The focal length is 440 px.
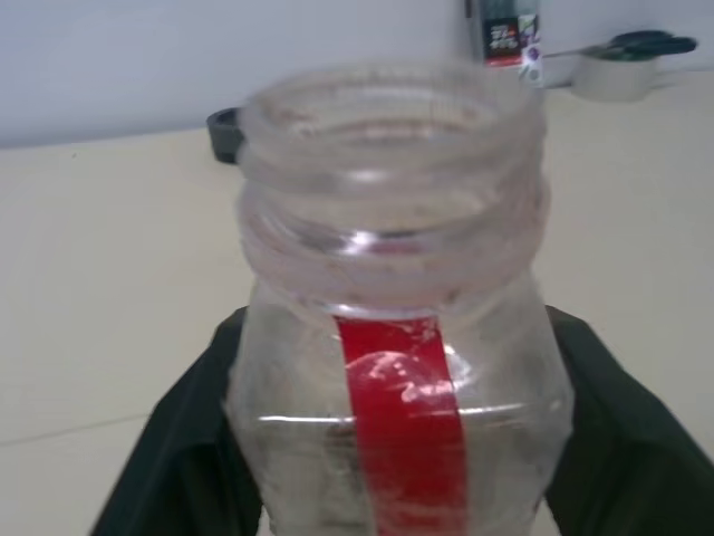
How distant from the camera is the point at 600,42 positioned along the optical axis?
1.895 feet

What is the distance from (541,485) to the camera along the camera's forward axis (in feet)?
0.228

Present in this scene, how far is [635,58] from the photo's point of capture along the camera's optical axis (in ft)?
1.698

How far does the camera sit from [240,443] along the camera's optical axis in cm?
6.3

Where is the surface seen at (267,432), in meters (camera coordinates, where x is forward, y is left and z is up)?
(0.062, 0.013, -0.023)

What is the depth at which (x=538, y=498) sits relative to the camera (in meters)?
0.071

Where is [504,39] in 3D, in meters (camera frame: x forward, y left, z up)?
(0.480, -0.161, 0.255)

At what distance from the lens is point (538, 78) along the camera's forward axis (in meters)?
0.493

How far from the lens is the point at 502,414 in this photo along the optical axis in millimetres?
62

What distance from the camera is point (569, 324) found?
0.078 m

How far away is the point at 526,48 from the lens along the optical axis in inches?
19.08

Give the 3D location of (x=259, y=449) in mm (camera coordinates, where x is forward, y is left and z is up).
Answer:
(63, 14, -26)
